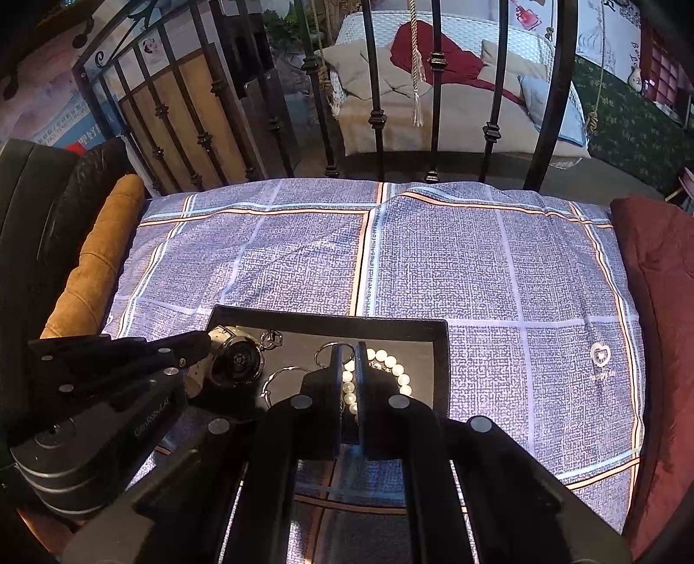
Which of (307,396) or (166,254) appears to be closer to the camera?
(307,396)

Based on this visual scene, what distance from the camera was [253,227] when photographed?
32.8cm

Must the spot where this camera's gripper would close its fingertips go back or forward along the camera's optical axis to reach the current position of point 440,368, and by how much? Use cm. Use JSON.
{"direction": "forward", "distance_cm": 6.0}

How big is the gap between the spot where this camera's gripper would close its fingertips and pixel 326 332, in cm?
10.4

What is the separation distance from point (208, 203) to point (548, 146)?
631 mm

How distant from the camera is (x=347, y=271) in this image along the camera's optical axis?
27.4 cm

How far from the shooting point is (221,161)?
0.634 meters

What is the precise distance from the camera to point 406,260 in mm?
271

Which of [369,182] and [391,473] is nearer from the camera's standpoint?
[391,473]

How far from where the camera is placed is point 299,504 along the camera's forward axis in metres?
0.151

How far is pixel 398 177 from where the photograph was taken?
1182mm

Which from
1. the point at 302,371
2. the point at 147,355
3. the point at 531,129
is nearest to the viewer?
the point at 147,355

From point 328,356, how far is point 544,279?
0.241m

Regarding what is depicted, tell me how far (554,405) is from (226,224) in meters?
0.436

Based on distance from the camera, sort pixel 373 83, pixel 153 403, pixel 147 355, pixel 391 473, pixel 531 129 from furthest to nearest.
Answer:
pixel 531 129
pixel 373 83
pixel 391 473
pixel 147 355
pixel 153 403

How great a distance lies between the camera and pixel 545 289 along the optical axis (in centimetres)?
22.6

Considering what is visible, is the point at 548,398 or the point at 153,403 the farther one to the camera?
the point at 548,398

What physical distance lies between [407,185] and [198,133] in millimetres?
565

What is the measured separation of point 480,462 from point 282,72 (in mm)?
2020

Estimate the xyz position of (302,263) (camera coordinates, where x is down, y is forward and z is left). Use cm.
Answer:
(-1.7, 27.6, 4.5)

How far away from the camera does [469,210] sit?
294 mm

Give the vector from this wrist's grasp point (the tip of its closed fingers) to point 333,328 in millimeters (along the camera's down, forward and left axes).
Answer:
(4, 90, 11)

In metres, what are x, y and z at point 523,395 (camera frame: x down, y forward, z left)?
(0.099, 0.176, -0.152)

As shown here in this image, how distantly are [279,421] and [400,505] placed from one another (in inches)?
6.30

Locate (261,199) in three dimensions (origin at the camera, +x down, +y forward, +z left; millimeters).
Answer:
(-114, 354, 119)

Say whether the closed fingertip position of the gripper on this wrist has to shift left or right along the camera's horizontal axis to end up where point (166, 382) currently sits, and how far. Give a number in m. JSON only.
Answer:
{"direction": "left", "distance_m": 0.071}

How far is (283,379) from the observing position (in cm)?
21.8
